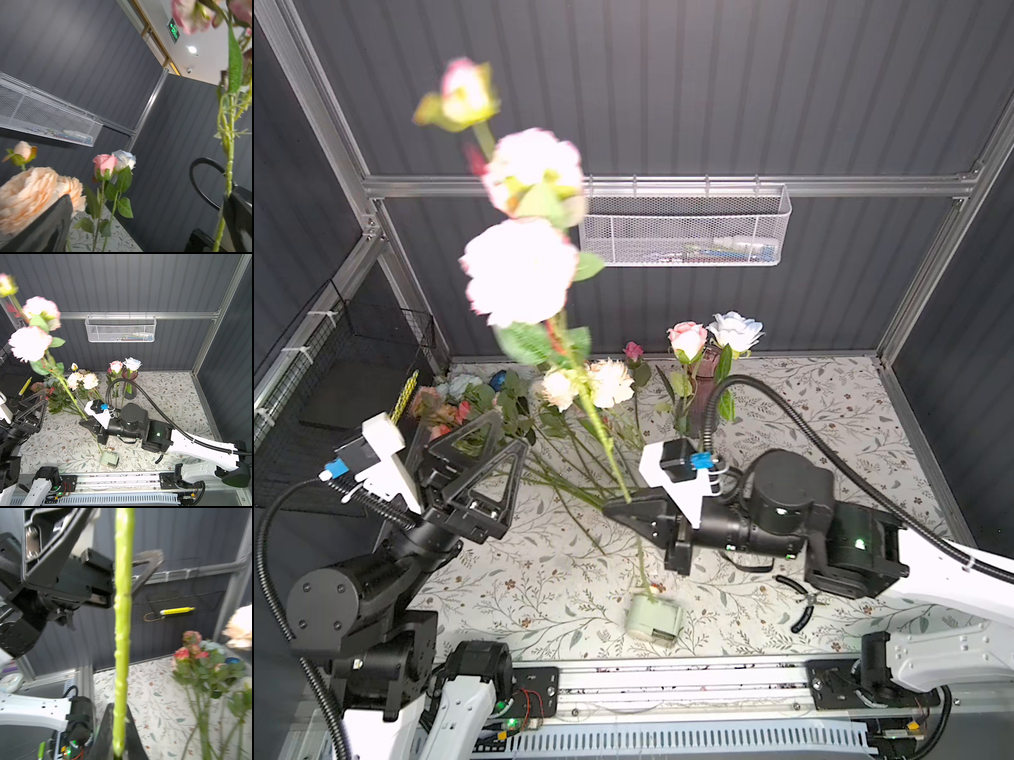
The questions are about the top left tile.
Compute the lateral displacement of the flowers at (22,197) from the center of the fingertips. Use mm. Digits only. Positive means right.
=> -139
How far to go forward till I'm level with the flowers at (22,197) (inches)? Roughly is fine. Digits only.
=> 2
